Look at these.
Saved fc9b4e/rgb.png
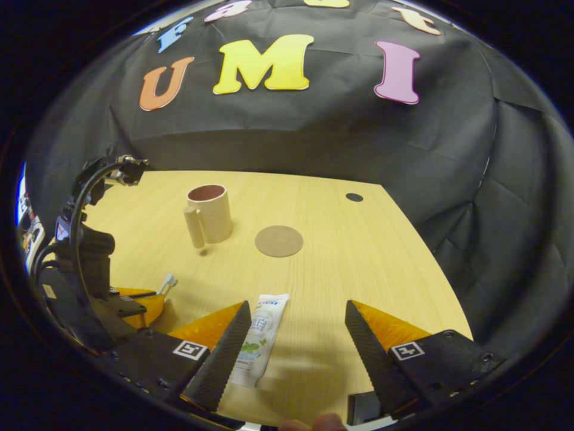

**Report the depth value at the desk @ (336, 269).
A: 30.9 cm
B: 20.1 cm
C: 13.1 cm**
A

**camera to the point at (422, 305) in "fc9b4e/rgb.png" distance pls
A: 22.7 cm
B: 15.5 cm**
A

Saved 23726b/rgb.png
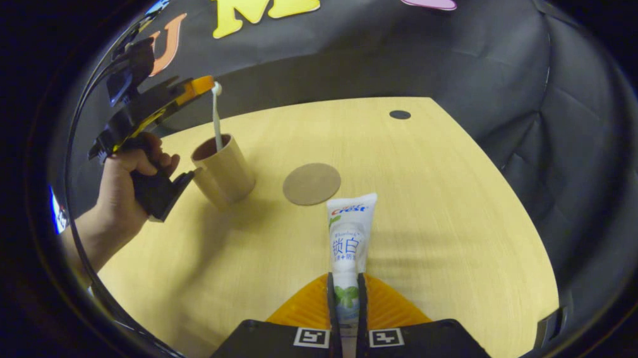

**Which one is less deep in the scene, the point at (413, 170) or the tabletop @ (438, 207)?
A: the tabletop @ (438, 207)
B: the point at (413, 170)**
A

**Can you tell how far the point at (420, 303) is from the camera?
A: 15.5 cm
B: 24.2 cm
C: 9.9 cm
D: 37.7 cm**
A

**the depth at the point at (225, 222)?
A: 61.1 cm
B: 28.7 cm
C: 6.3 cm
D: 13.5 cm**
B

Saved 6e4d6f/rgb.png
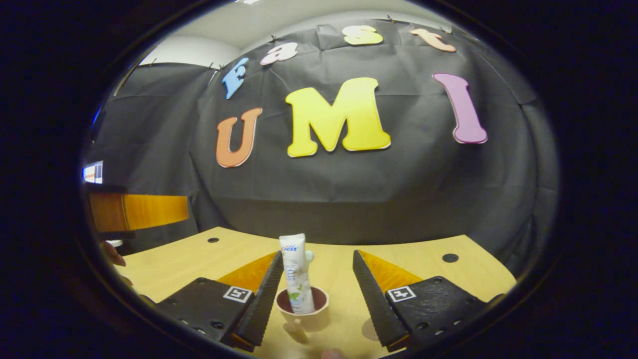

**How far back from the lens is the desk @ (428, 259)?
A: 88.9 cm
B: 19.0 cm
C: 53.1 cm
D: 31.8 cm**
D

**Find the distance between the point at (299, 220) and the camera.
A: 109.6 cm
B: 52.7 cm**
B

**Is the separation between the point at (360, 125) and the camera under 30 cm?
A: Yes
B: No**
B

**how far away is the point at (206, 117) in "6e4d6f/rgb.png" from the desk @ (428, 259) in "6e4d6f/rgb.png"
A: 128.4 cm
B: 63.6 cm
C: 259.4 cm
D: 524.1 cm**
A

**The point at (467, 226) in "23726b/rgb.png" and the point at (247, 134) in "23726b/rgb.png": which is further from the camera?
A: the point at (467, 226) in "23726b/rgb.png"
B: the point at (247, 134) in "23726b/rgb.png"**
B

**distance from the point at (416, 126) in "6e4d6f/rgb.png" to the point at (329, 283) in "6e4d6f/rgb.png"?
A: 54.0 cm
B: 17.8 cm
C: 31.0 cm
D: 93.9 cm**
A

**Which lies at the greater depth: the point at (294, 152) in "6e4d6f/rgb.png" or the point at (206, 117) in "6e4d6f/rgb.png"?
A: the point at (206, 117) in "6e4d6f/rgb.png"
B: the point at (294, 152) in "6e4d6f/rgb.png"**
A

